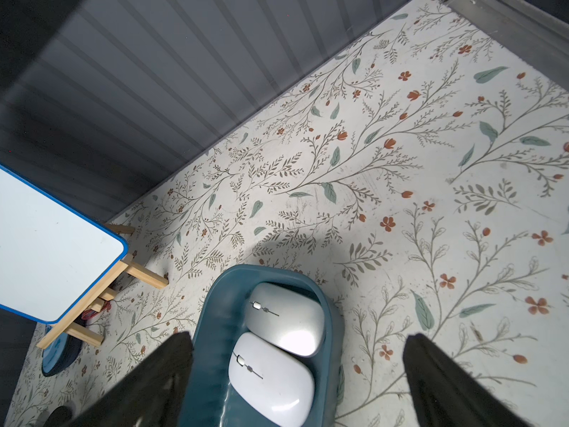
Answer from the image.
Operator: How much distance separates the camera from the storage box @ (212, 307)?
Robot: The picture puts the storage box @ (212, 307) at a depth of 291 millimetres.
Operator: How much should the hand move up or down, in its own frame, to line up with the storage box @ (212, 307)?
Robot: The TCP, moving up or down in the gripper's frame to center on the storage box @ (212, 307), needs to go 141 millimetres down.
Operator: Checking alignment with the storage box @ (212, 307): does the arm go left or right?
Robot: Aligning the TCP with the storage box @ (212, 307) requires a shift to the left.
